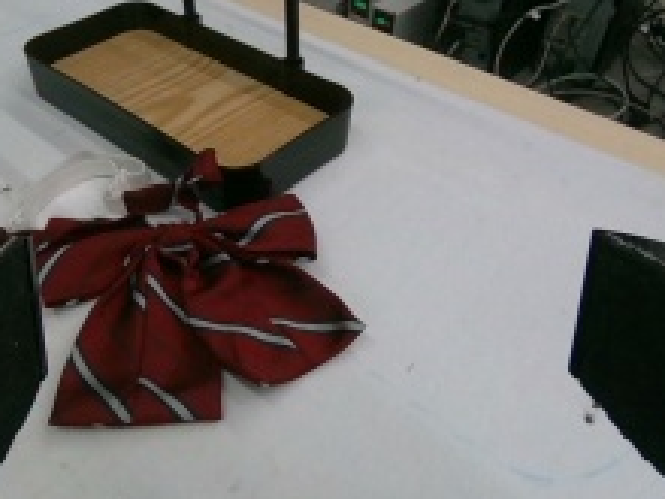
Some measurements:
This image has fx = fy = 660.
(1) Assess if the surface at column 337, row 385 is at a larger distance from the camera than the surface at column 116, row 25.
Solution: nope
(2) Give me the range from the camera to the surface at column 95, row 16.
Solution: about 420 mm
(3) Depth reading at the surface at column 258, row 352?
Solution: about 255 mm
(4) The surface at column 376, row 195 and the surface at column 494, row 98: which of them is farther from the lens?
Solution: the surface at column 494, row 98
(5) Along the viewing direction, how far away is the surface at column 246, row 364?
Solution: about 248 mm
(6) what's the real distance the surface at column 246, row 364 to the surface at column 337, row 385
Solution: about 37 mm
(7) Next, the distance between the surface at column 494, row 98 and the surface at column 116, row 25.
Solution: about 261 mm
